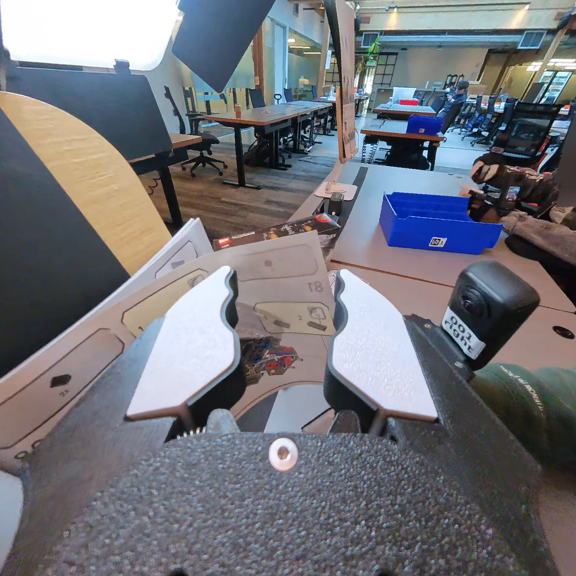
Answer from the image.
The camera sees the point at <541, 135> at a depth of 3002 mm.
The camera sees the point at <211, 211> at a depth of 2607 mm.
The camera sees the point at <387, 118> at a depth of 3374 mm.
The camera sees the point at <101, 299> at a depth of 132 mm.
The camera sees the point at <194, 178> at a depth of 3426 mm.
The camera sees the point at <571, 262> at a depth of 666 mm.
